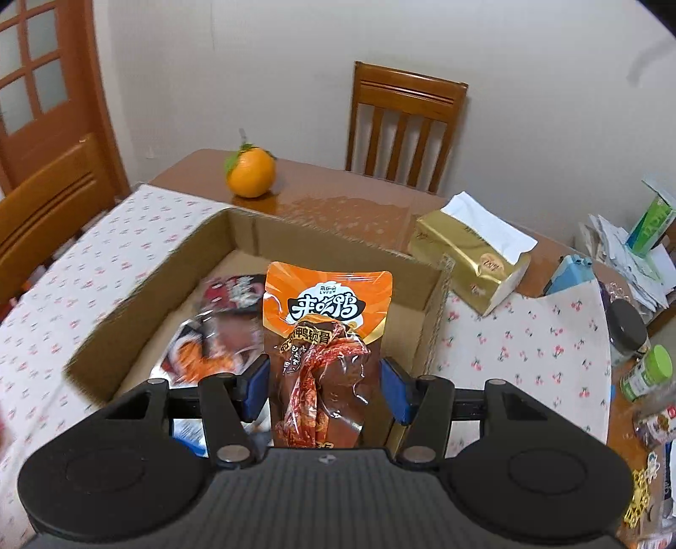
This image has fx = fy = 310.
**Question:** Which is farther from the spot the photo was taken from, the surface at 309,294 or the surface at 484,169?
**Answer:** The surface at 484,169 is further away.

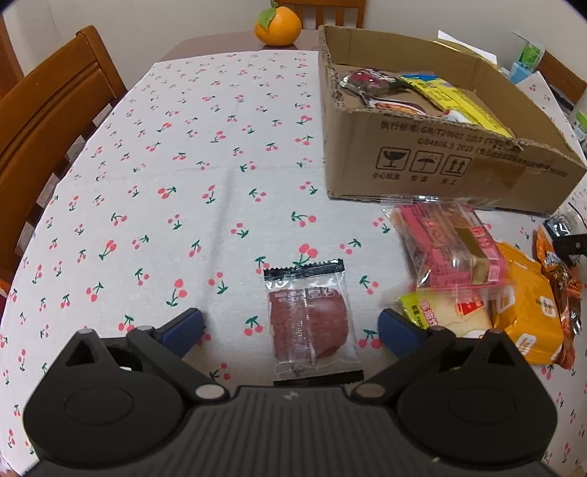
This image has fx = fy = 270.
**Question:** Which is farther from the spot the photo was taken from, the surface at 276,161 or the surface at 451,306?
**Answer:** The surface at 276,161 is further away.

